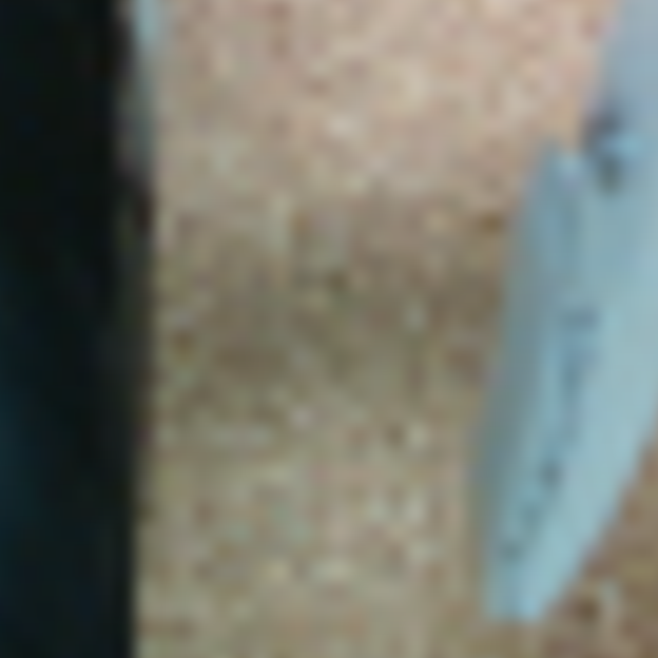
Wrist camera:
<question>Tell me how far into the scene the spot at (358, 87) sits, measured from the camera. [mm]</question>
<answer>That's 341 mm.</answer>
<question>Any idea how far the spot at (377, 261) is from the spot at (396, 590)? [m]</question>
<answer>Roughly 0.059 m.</answer>
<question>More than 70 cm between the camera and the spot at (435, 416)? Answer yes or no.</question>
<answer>no</answer>
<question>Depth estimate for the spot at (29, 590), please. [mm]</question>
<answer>About 116 mm.</answer>
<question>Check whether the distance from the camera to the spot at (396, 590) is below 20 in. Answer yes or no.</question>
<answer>yes</answer>
